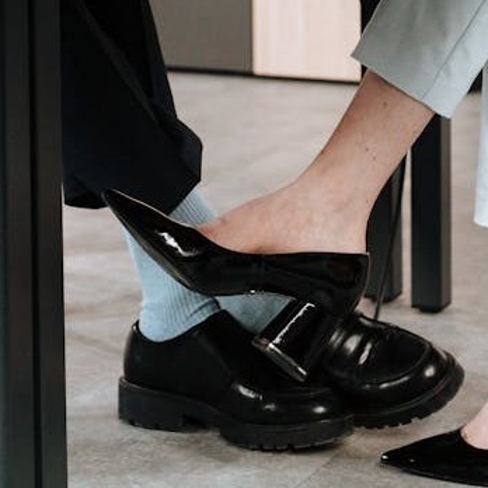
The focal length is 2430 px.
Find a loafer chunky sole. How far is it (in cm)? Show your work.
Pixel: (227, 427)
Opposite edges: (118, 404), (351, 432)
Span in the image = √((351 - 118)² + (432 - 404)²) = 235 px
Actual span ≈ 22.7 cm
Distance from the camera = focal length × actual span / span in the image = 2430 × 22.7 / 235 = 234.7 cm
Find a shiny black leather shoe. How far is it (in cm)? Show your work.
Pixel: (254, 274)
Opposite edges: (103, 195), (338, 319)
Span in the image = √((338 - 103)² + (319 - 195)²) = 266 px
Actual span ≈ 23.6 cm
Distance from the camera = focal length × actual span / span in the image = 2430 × 23.6 / 266 = 215.6 cm
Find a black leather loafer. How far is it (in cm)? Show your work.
Pixel: (225, 390)
Opposite edges: (124, 362), (351, 427)
Span in the image = √((351 - 124)² + (427 - 362)²) = 236 px
Actual span ≈ 22.7 cm
Distance from the camera = focal length × actual span / span in the image = 2430 × 22.7 / 236 = 233.7 cm
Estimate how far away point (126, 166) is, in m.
2.337
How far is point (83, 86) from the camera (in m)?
2.323
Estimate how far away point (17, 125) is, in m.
1.630
